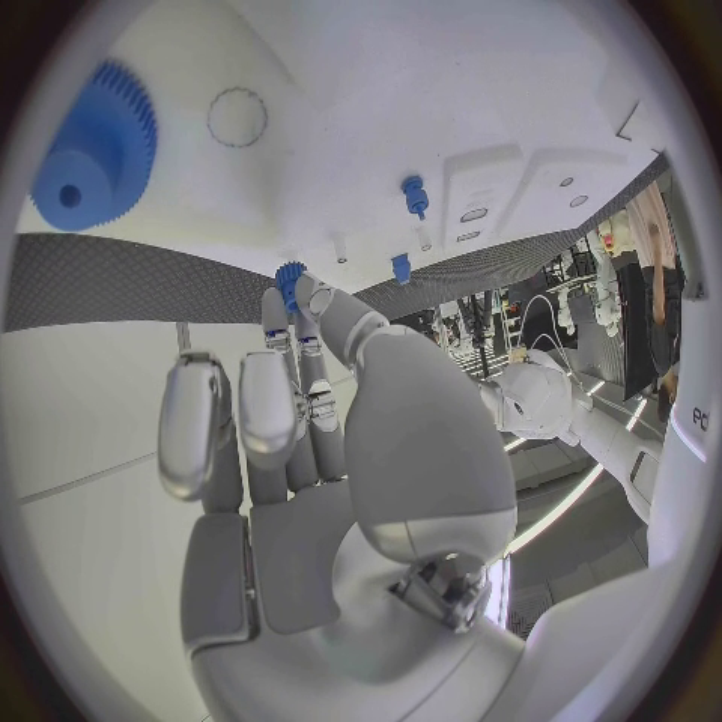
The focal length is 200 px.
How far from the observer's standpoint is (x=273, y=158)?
2.87 inches

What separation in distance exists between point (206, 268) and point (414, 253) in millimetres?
212

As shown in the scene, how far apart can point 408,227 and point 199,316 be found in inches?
10.30

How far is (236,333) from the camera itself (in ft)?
3.066

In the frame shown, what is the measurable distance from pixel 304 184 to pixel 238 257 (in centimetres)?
8.0

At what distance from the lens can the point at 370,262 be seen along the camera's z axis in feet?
0.716

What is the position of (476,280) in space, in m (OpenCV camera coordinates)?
(0.275, -0.147, 0.398)

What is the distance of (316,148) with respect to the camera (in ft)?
0.246

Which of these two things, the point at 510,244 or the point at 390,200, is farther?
the point at 510,244

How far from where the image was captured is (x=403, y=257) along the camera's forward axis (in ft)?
0.696

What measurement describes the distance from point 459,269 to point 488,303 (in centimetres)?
41.2

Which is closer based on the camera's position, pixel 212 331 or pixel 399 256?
pixel 399 256

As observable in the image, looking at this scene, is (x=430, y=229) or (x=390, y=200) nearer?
(x=390, y=200)

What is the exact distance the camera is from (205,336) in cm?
78.3

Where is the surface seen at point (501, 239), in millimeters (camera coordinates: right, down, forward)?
(184, -122, 197)

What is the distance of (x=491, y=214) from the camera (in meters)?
0.140

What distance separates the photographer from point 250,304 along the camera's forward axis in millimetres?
243
